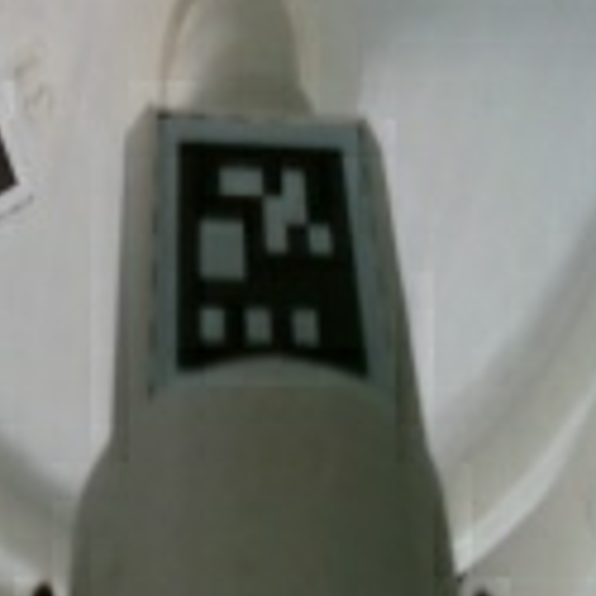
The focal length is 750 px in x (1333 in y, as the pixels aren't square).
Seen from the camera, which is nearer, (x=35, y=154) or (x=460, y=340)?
(x=35, y=154)

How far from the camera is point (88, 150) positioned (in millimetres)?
155

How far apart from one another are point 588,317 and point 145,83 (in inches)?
4.39

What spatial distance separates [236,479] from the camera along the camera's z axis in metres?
0.07

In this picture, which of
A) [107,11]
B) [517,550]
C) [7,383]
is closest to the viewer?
[107,11]

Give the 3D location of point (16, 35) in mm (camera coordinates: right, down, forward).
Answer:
(-56, -30, 145)

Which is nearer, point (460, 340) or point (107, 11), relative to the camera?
point (107, 11)

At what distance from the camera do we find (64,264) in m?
0.16

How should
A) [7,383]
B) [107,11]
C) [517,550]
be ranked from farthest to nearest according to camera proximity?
[517,550] > [7,383] > [107,11]

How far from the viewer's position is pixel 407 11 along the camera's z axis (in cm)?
15.4

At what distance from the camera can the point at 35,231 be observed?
0.527 ft

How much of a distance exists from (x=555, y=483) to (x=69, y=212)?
121 mm

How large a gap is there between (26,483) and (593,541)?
5.39 inches

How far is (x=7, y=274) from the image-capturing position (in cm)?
16.4

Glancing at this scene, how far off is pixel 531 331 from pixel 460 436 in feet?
0.07

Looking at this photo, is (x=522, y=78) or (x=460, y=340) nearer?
(x=522, y=78)

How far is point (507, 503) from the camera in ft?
0.62

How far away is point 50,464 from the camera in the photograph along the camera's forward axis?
183 mm

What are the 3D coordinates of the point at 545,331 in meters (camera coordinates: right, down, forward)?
(0.057, 0.004, 0.183)

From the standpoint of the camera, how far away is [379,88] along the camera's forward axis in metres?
0.16

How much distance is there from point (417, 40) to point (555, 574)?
87 millimetres

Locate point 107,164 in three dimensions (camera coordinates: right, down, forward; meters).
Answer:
(-0.041, -0.016, 0.157)
